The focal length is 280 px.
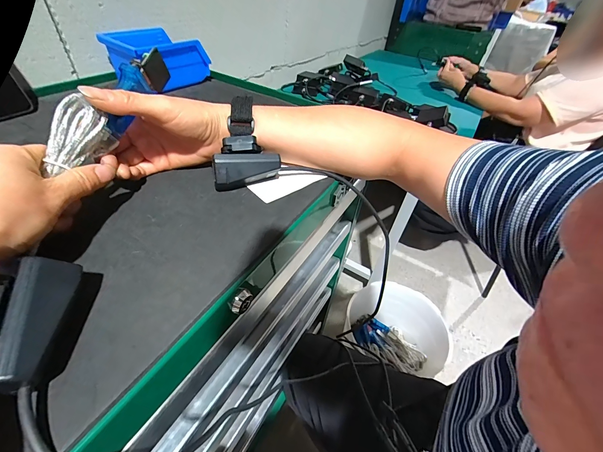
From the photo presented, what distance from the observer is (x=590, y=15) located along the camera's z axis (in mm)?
811

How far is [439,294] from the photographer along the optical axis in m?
1.316

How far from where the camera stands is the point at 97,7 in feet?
1.522

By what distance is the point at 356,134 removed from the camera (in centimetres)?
31.3

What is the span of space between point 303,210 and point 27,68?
486 mm

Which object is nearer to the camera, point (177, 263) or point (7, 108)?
point (177, 263)

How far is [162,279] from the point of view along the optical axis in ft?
0.700

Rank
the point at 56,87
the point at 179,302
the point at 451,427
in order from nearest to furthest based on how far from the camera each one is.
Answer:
1. the point at 179,302
2. the point at 451,427
3. the point at 56,87

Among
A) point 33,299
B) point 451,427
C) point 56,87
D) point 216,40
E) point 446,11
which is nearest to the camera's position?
point 33,299

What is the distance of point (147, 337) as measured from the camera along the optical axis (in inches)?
7.09

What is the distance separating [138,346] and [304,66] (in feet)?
3.428

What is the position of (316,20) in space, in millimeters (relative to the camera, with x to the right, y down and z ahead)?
(62, -830, 1139)

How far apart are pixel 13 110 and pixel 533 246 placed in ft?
2.027

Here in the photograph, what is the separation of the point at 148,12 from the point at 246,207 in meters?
0.516

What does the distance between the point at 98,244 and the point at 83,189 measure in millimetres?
48

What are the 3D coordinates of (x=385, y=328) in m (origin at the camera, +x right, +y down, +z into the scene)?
(0.289, 0.355, 0.977)

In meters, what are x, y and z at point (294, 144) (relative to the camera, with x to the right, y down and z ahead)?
(-0.008, -0.090, 0.311)

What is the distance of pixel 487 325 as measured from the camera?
1189mm

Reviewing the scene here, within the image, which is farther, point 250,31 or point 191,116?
point 250,31

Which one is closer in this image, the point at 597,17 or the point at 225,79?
the point at 225,79

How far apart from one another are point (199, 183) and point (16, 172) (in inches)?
5.95

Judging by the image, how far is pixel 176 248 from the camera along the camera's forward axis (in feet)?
0.773

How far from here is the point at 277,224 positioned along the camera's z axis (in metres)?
0.268
